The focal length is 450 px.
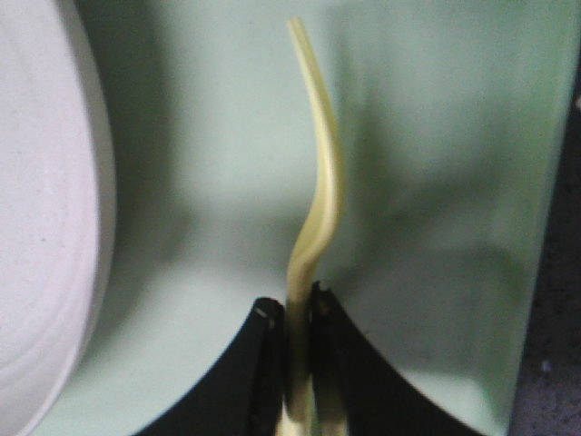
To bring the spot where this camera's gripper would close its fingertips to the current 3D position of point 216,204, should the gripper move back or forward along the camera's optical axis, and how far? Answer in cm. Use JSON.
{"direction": "forward", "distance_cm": 1.8}

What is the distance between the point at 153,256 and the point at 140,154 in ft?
0.108

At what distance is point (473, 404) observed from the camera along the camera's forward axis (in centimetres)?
12.9

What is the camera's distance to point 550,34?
3.96 inches

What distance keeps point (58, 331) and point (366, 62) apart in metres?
0.126

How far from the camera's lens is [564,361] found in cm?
12.2

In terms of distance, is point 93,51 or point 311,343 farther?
point 93,51

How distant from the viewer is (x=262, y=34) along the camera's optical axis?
0.119 meters

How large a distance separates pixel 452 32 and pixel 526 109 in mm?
25

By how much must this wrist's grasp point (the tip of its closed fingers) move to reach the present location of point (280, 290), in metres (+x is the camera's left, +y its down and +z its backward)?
(0.005, -0.007, -0.020)

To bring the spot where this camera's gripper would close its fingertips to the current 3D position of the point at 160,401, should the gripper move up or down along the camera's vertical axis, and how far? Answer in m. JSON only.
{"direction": "down", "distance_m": 0.036}

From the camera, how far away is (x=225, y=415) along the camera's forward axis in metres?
0.065

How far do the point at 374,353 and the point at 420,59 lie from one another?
7.1 centimetres

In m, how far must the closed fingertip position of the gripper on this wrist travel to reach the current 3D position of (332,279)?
0.021

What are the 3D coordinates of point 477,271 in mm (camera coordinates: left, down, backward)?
(-51, 17, -120)

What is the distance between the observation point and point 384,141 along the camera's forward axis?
0.387 ft

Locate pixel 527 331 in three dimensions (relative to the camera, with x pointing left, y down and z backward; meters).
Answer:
(-0.066, 0.034, -0.123)

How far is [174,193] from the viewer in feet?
0.449

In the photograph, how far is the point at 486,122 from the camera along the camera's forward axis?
111 millimetres

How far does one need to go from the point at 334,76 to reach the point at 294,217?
4.0 cm

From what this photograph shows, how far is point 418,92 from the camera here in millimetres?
113

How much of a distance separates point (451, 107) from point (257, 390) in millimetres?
81

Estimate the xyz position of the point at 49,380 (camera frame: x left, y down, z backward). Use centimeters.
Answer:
(7.3, 5.3, -13.8)

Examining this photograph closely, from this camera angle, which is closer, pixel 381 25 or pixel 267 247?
pixel 381 25
